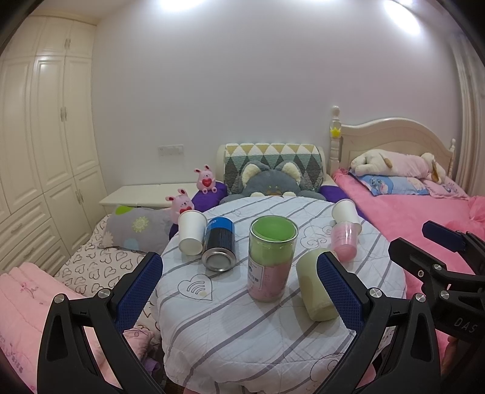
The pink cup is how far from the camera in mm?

approx. 329 millimetres

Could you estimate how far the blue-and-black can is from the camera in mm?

approx. 323 millimetres

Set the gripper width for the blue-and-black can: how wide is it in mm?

approx. 59 millimetres

